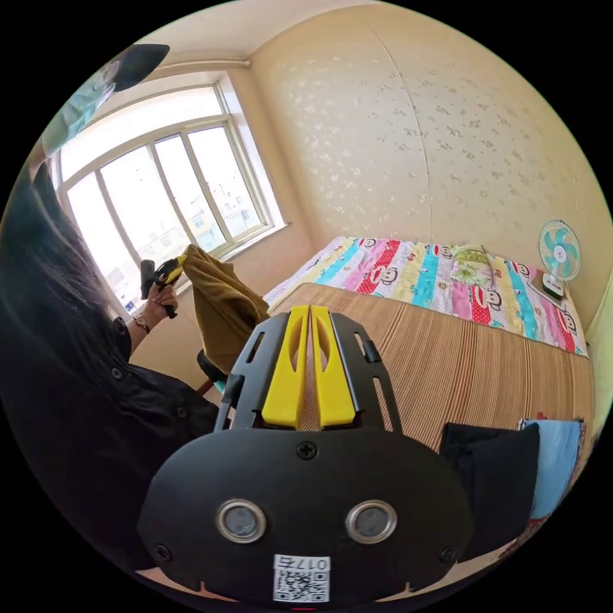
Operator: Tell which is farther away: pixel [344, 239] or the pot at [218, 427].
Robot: Can't see any pot
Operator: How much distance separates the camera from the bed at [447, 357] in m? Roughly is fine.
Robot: 0.6 meters
